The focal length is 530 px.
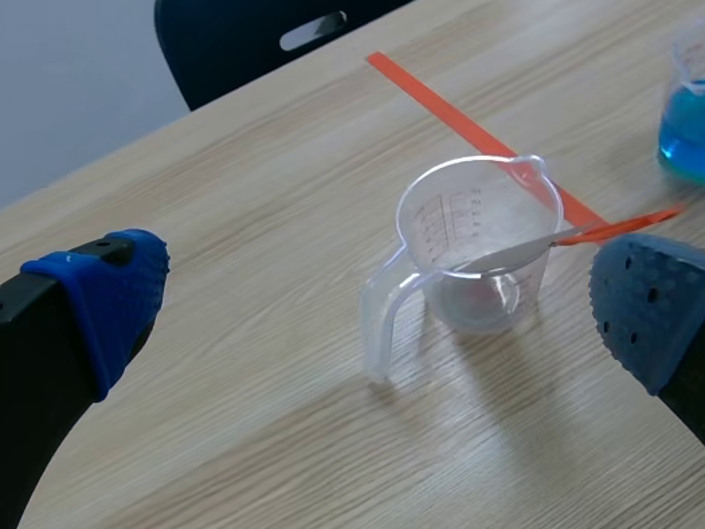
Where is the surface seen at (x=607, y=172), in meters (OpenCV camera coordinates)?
(0.201, -0.073, 0.423)

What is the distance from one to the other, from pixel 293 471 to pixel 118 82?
3.311ft

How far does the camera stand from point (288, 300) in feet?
1.33

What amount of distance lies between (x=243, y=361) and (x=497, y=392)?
17.5cm

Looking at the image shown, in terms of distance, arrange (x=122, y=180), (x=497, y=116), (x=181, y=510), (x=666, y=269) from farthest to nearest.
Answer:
1. (x=122, y=180)
2. (x=497, y=116)
3. (x=181, y=510)
4. (x=666, y=269)

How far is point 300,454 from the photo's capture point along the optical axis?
329 millimetres

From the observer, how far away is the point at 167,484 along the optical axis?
0.33 meters

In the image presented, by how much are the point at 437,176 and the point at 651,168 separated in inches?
7.70

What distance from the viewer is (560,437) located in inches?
12.09

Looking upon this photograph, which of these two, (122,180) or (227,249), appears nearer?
(227,249)

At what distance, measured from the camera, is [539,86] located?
0.50 metres

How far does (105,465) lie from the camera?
350 mm

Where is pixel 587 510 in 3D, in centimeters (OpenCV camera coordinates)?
(12.4, 13.0, 28.2)

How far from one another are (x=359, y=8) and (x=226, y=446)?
2.251 feet

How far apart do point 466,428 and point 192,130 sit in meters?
0.43

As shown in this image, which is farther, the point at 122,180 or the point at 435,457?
the point at 122,180

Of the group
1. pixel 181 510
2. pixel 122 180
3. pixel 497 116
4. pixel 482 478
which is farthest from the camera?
pixel 122 180

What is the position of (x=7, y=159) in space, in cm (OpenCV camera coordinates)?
(-63.0, -19.3, 92.9)

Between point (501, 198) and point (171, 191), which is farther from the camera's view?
point (171, 191)

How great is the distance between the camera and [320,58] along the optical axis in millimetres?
613

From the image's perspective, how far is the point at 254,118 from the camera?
1.852 feet

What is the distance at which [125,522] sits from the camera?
1.060ft

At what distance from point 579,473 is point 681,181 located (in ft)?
0.79
